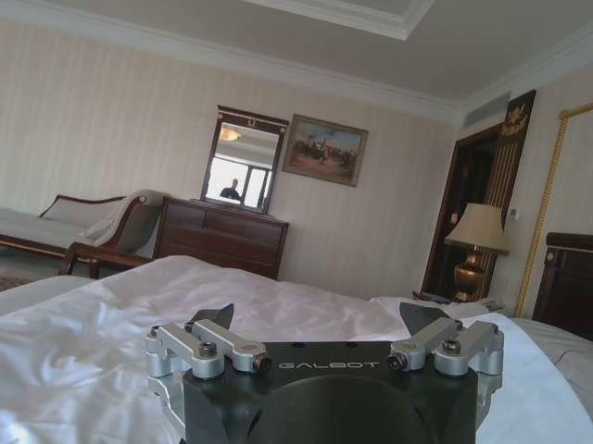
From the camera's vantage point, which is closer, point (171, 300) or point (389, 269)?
point (171, 300)

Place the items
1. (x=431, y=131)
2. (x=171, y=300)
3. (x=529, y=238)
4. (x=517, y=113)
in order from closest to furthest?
(x=171, y=300), (x=529, y=238), (x=517, y=113), (x=431, y=131)

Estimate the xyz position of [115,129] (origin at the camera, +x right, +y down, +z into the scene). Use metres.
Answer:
(-1.791, -0.945, 3.573)

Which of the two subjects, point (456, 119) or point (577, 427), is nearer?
point (577, 427)

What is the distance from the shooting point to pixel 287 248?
3.72 metres

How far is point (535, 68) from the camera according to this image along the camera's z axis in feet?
8.78

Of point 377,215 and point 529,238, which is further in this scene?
point 377,215

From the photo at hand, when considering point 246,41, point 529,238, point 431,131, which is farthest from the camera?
point 431,131

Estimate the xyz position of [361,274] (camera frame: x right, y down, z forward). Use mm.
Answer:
(658, 497, 3765)

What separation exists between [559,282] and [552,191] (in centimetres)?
59.9

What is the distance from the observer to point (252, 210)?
11.966 feet

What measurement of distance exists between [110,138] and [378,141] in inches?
104.86

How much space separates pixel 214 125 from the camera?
3630mm

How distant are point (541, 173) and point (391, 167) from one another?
5.029ft

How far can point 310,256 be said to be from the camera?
3733mm

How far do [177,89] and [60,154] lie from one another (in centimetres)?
130.7

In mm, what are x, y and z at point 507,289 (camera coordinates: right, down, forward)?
(1408, 425, 2443)

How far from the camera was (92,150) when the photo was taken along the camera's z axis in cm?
356.6

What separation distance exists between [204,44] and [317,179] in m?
1.74

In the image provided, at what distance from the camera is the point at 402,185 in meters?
3.75

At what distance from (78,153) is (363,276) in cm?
309.1

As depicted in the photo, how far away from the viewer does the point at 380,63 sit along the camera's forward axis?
3239 mm

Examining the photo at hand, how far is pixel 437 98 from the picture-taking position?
3719 millimetres
